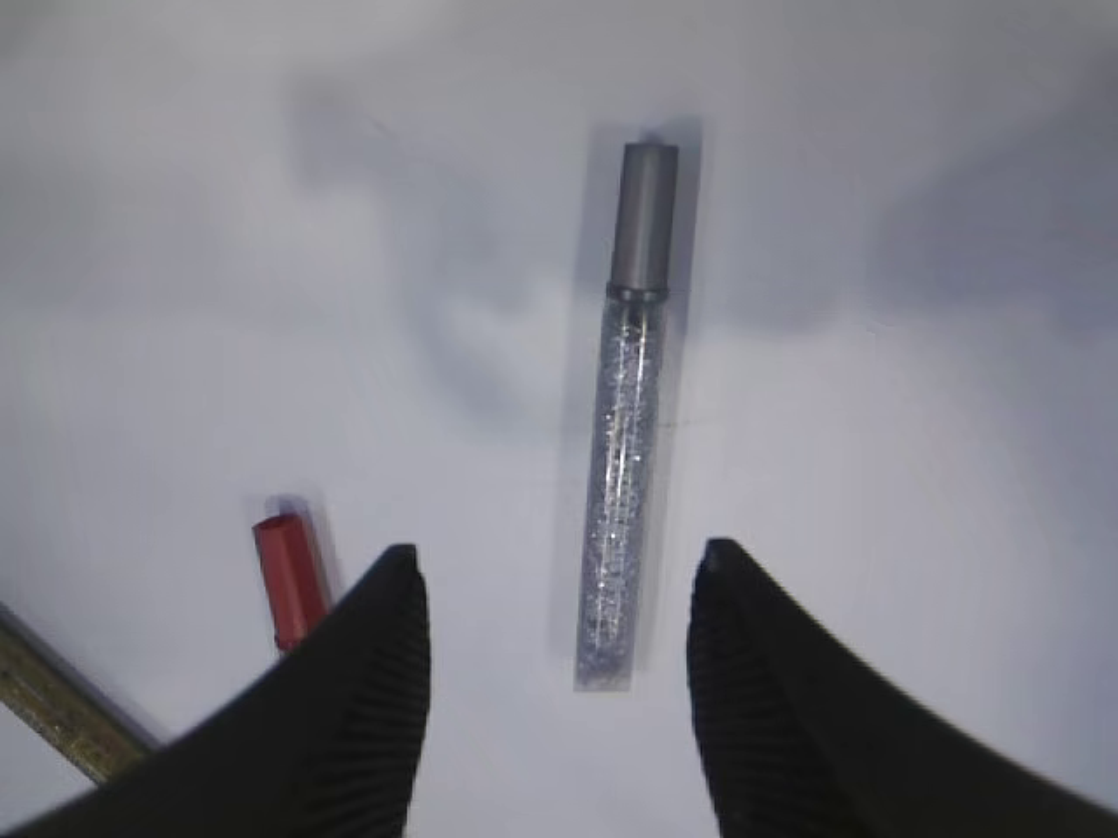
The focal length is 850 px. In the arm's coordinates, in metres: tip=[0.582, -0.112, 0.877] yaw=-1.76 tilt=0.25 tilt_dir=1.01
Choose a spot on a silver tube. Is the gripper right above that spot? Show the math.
Silver tube: pixel (631, 353)
Spot straight below the gripper: (626, 390)
Offset right in the picture ≈ 0.001 m
Offset up in the picture ≈ 0.008 m
Picture right, in the arm's axes = (cos(yaw), sin(yaw)) = (cos(-1.76), sin(-1.76)) = (-0.188, -0.982)
Picture up, in the arm's axes = (-sin(yaw), cos(yaw)) = (0.982, -0.188)
Move = offset right × picture right + offset up × picture up = 0.001 × (-0.188, -0.982) + 0.008 × (0.982, -0.188) = (0.008, -0.002) m
New position = tip + move = (0.582, -0.112) + (0.008, -0.002) = (0.590, -0.114) m
Distance to move = √(0.008² + (-0.002)²) = 0.008 m
Lined up (within 0.02 m)? 0.008 < 0.02, so yes
